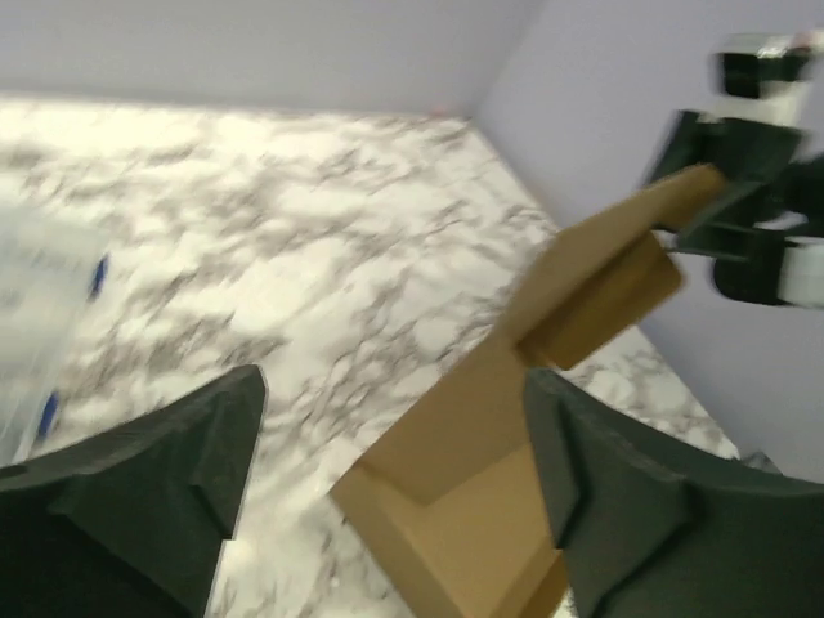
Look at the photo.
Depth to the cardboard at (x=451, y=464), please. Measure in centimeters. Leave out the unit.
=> 33
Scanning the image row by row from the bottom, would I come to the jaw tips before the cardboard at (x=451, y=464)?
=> no
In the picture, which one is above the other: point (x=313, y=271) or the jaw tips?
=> point (x=313, y=271)
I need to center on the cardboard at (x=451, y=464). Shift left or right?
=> right
